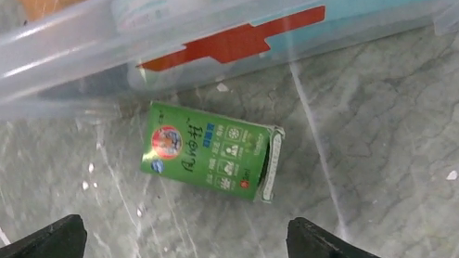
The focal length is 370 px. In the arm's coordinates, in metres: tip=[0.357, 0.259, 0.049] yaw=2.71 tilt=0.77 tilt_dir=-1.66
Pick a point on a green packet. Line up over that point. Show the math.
Green packet: at (224, 154)
Spot straight below the gripper: (217, 203)
Error right in the image ≈ 0.009 m
Error up in the image ≈ 0.027 m
Image right, in the arm's axes = (cos(yaw), sin(yaw)) = (cos(2.71), sin(2.71)) = (-0.908, 0.418)
Image up, in the arm's axes = (-sin(yaw), cos(yaw)) = (-0.418, -0.908)
Move = error right × image right + error up × image up = 0.009 × (-0.908, 0.418) + 0.027 × (-0.418, -0.908) = (-0.019, -0.021) m
Goal = tip + move = (0.357, 0.259) + (-0.019, -0.021) = (0.338, 0.238) m
Length of the move = √((-0.019)² + (-0.021)²) = 0.028 m
Lined up already (within 0.02 m)? 0.028 ≥ 0.02, so no
